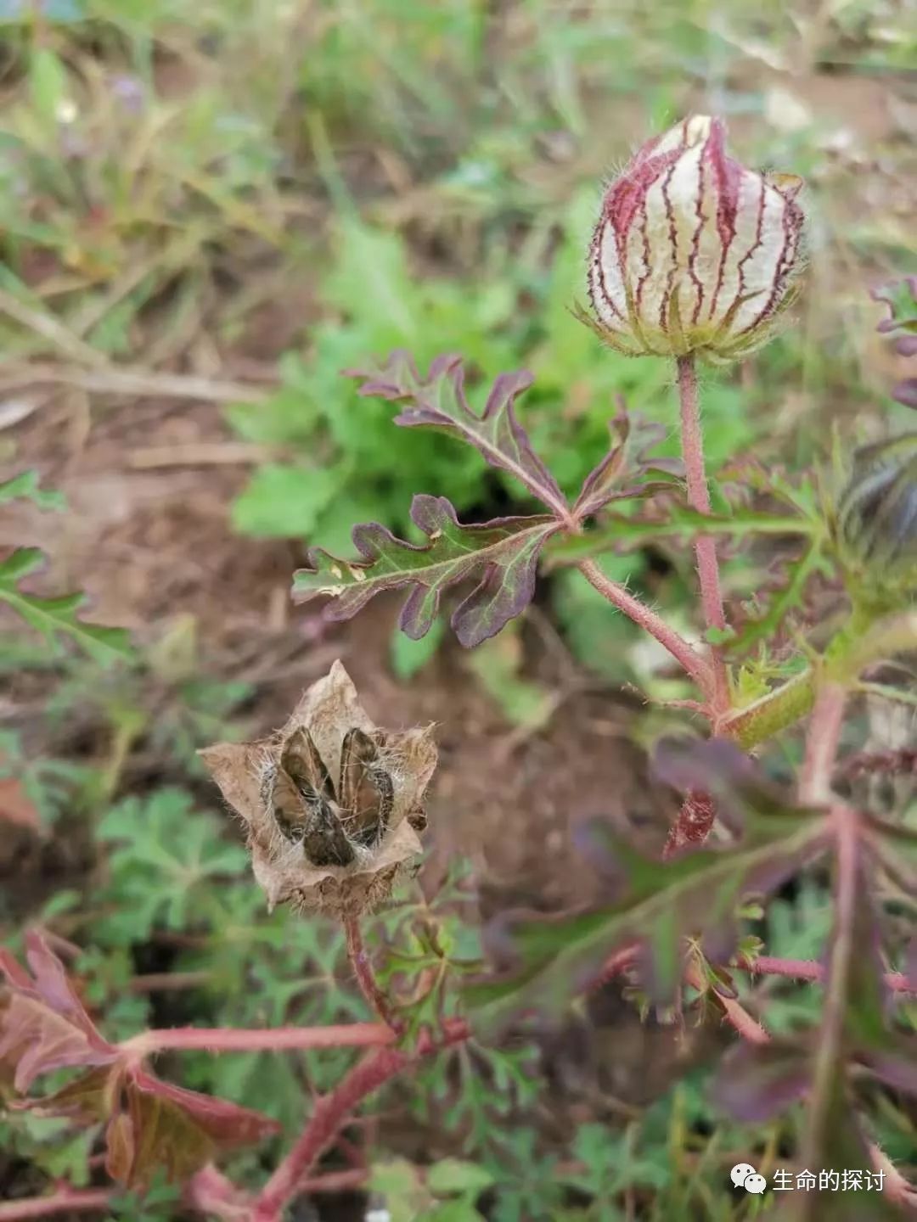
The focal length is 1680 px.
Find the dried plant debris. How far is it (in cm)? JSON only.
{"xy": [328, 800], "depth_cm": 15.7}
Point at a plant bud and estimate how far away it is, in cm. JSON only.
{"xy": [694, 249], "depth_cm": 14.8}
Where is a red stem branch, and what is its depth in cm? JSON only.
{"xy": [702, 507], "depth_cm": 15.2}
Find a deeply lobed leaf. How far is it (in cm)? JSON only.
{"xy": [435, 571], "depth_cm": 16.0}
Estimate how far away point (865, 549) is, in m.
0.136
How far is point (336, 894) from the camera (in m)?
0.156
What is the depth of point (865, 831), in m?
0.129
